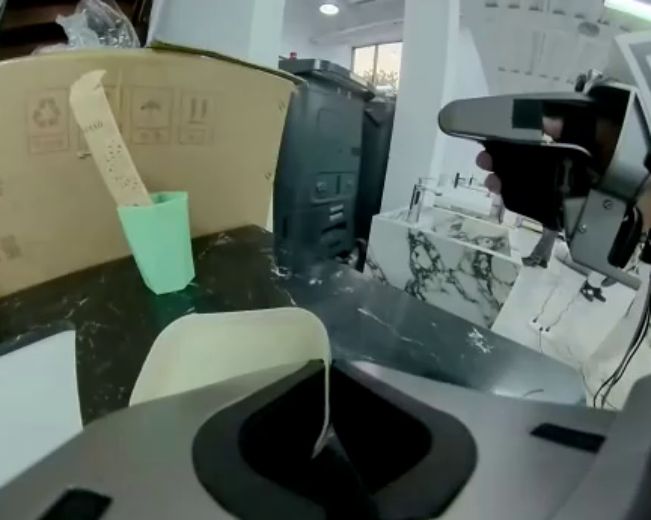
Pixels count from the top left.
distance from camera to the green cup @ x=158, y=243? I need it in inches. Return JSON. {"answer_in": 7.3}
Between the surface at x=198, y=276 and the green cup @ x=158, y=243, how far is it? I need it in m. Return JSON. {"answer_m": 0.065}
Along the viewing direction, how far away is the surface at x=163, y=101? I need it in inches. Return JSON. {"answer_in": 7.8}
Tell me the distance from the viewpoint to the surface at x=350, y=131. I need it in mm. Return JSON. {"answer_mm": 953}
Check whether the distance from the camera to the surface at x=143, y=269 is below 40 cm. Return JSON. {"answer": true}
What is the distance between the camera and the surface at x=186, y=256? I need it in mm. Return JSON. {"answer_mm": 218}
